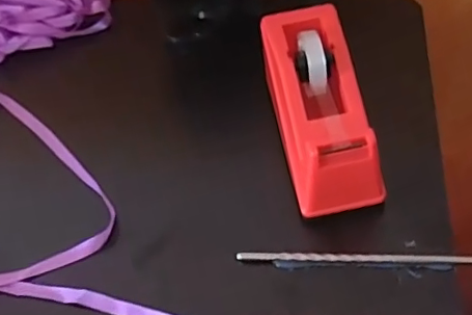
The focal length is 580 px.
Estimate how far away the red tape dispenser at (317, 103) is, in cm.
41.0
